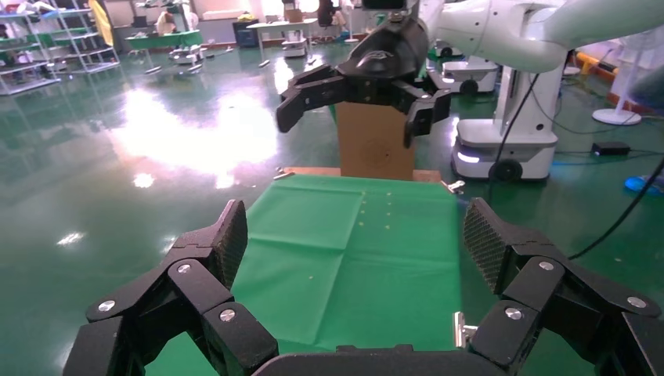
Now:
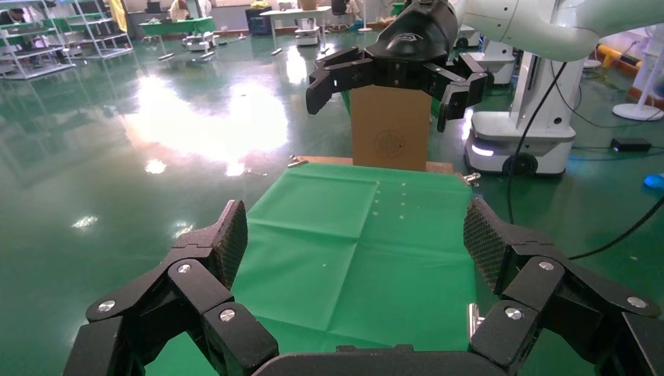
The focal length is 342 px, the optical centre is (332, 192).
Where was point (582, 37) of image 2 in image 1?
[550, 50]
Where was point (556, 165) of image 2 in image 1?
[540, 170]
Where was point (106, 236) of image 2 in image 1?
[92, 252]
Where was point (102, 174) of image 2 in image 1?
[88, 189]
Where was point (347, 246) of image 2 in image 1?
[333, 257]
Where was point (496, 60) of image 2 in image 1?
[479, 69]
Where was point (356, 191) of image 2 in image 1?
[343, 202]
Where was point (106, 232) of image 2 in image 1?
[93, 248]
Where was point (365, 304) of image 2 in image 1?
[352, 315]
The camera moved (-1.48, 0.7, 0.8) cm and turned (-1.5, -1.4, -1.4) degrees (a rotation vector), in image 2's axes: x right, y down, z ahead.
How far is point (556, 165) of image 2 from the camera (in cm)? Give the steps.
Same point in image 1: (540, 170)
Lens distortion: small
Without the rotation = (540, 170) rotated by (1.5, 1.4, 1.4) degrees = (553, 166)
Parallax in x = 553 - 556 = -3 px, too small to triangulate
Depth: about 191.8 cm
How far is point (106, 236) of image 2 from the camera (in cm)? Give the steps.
Same point in image 1: (92, 252)
Lens distortion: small
Without the rotation = (92, 252) rotated by (1.5, 1.4, 1.4) degrees = (104, 236)
Parallax in x = 104 - 106 = -2 px, too small to triangulate
Depth: about 181.6 cm
